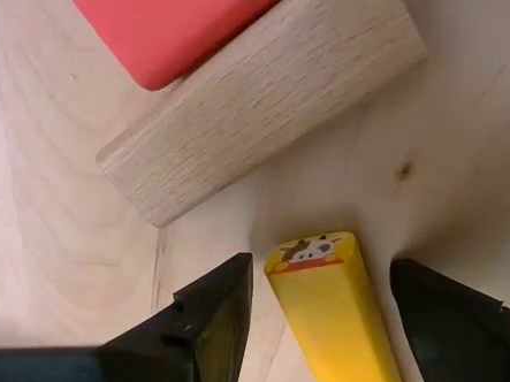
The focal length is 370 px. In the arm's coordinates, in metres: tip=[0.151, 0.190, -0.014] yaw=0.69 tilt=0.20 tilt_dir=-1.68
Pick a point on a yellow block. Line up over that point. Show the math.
Yellow block: pixel (332, 316)
Going straight down, the gripper lands at: (335, 275)
Gap right in the picture ≈ -0.001 m
Gap up in the picture ≈ -0.001 m
Picture right, in the arm's axes = (cos(yaw), sin(yaw)) = (cos(0.69), sin(0.69)) = (0.771, 0.637)
Picture up, in the arm's axes = (-sin(yaw), cos(yaw)) = (-0.637, 0.771)
Move = gap right · picture right + gap up · picture up = -0.001 · (0.771, 0.637) + (-0.001) · (-0.637, 0.771) = (0.000, -0.001) m
New position = tip + move = (0.151, 0.190) + (0.000, -0.001) = (0.151, 0.189) m
Distance to move = √(0.000² + (-0.001)²) = 0.001 m
Lined up to begin with (within 0.02 m)? 0.001 < 0.02, so yes
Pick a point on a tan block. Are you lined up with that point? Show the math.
Tan block: pixel (264, 104)
Going straight down, the gripper lands at: (335, 275)
Gap right in the picture ≈ -0.015 m
Gap up in the picture ≈ 0.053 m
Picture right, in the arm's axes = (cos(yaw), sin(yaw)) = (cos(0.69), sin(0.69)) = (0.771, 0.637)
Picture up, in the arm's axes = (-sin(yaw), cos(yaw)) = (-0.637, 0.771)
Move = gap right · picture right + gap up · picture up = -0.015 · (0.771, 0.637) + 0.053 · (-0.637, 0.771) = (-0.045, 0.031) m
New position = tip + move = (0.151, 0.190) + (-0.045, 0.031) = (0.106, 0.221) m
Distance to move = √((-0.045)² + 0.031²) = 0.055 m
Lined up (within 0.02 m)? 0.055 ≥ 0.02, so no
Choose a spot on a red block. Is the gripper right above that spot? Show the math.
Red block: pixel (166, 33)
Going straight down, the gripper lands at: (335, 275)
Gap right in the picture ≈ -0.032 m
Gap up in the picture ≈ 0.065 m
Picture right, in the arm's axes = (cos(yaw), sin(yaw)) = (cos(0.69), sin(0.69)) = (0.771, 0.637)
Picture up, in the arm's axes = (-sin(yaw), cos(yaw)) = (-0.637, 0.771)
Move = gap right · picture right + gap up · picture up = -0.032 · (0.771, 0.637) + 0.065 · (-0.637, 0.771) = (-0.066, 0.030) m
New position = tip + move = (0.151, 0.190) + (-0.066, 0.030) = (0.085, 0.220) m
Distance to move = √((-0.066)² + 0.030²) = 0.072 m
Lined up (within 0.02 m)? 0.072 ≥ 0.02, so no
